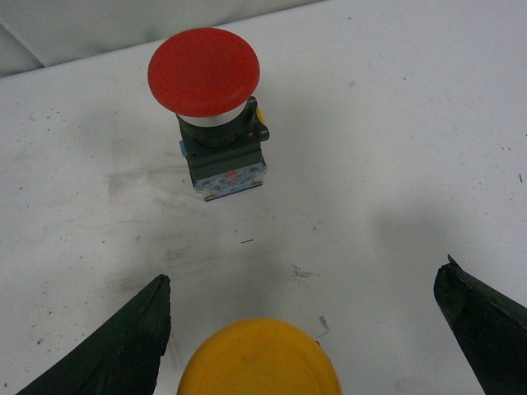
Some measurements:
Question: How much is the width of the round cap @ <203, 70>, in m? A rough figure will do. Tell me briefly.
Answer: Around 0.04 m across.

